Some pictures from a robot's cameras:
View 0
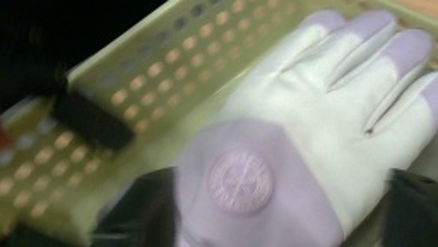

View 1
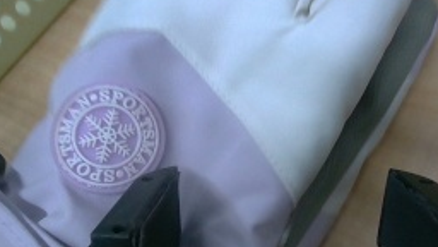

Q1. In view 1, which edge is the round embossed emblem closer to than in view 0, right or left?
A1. Left.

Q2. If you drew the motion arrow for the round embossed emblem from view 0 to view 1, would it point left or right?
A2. Left.

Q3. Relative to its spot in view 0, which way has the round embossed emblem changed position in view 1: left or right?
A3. Left.

